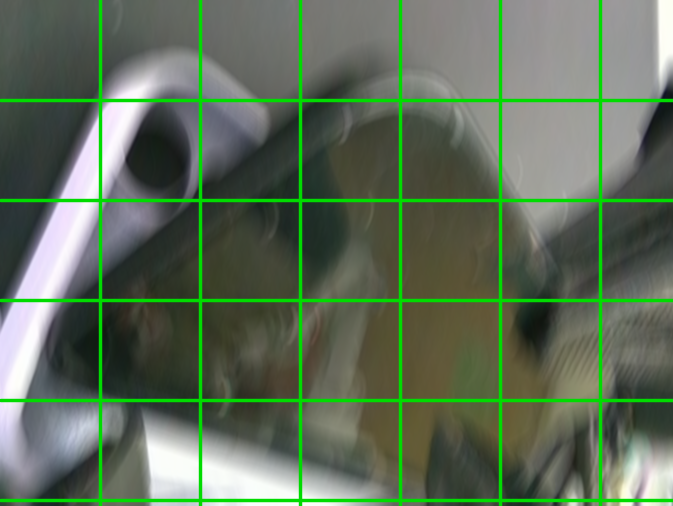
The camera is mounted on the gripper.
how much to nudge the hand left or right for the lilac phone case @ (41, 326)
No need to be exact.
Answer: Left 0.04 m
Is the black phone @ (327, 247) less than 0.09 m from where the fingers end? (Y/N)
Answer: Y
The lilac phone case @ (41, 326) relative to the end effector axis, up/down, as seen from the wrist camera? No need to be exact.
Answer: Up 0.02 m
